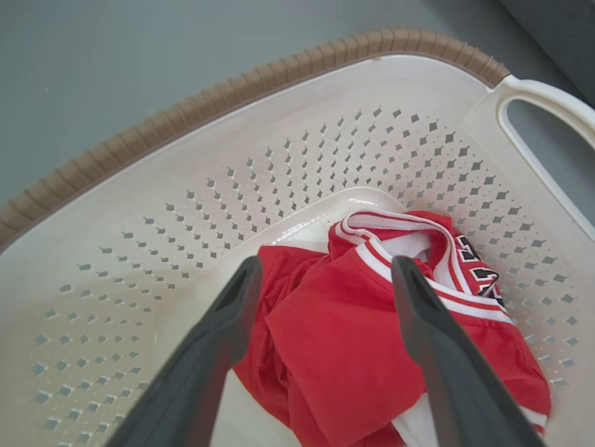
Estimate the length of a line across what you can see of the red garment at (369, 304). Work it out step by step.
Physical span ≈ 12.6 cm
Edges: (345, 219), (401, 413)
Span in pixels = √((401 − 345)² + (413 − 219)²) = 202 px
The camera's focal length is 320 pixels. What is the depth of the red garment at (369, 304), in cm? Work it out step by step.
Distance = focal length × physical span ÷ span in pixels = 320 × 12.6 ÷ 202 = 20.0 cm
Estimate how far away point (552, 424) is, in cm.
16.2
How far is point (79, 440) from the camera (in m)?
0.148
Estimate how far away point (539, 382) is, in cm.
17.5
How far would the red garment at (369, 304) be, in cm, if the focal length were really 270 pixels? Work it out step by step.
Distance = focal length × physical span ÷ span in pixels = 270 × 12.6 ÷ 202 = 16.8 cm
